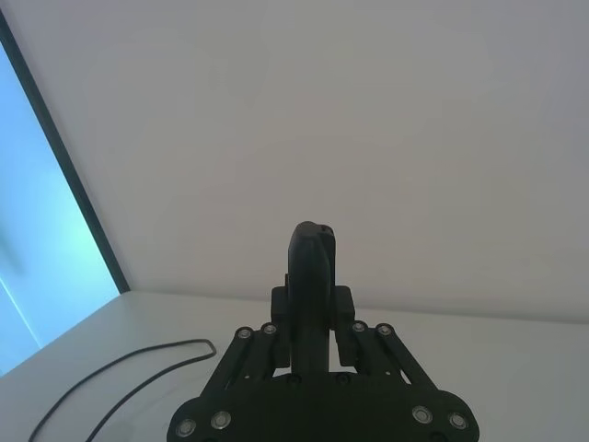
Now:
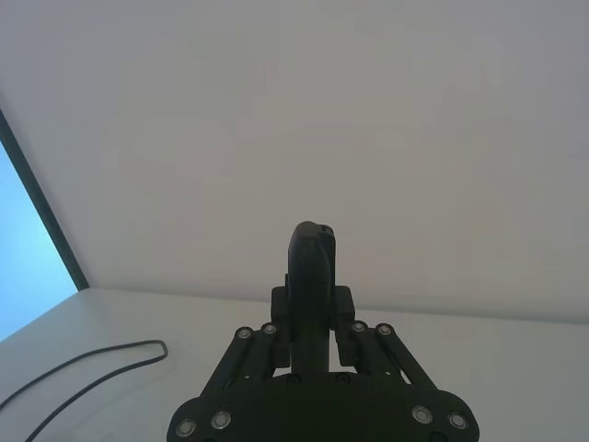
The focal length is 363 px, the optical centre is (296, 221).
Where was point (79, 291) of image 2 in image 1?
[121, 294]
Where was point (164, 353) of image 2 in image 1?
[212, 351]
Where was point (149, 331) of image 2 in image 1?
[192, 332]
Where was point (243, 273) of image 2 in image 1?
[280, 276]
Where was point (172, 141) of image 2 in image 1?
[215, 150]
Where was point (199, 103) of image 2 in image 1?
[242, 114]
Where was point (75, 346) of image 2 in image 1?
[124, 345]
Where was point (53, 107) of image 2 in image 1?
[102, 119]
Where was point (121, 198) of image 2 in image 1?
[164, 204]
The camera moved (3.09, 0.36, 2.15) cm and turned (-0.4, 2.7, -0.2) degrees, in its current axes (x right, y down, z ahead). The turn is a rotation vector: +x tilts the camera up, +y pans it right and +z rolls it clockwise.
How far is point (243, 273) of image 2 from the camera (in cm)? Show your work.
Same point in image 1: (280, 276)
Lens distortion: small
Without the rotation = (280, 276) rotated by (0.4, -2.7, 0.2) degrees = (263, 273)
Disparity in x = 263 - 243 = 20 px
Pixels from centre = 263 - 296 = -33 px
Depth = (focal length * move right - pixels from centre * move ahead) / disparity = (363 * 3.09 - (-33) * 2.15) / 20 = (1121.67 - (-70.95)) / 20 = 1192.62 / 20 = 59.6 cm
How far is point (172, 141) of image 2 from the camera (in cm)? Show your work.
Same point in image 1: (215, 150)
Lens distortion: small
Without the rotation = (215, 150) rotated by (0.4, -2.7, 0.2) degrees = (197, 146)
Disparity in x = 197 - 172 = 25 px
Pixels from centre = 197 - 296 = -99 px
Depth = (focal length * move right - pixels from centre * move ahead) / disparity = (363 * 3.09 - (-99) * 2.15) / 25 = (1121.67 - (-212.85)) / 25 = 1334.52 / 25 = 53.4 cm
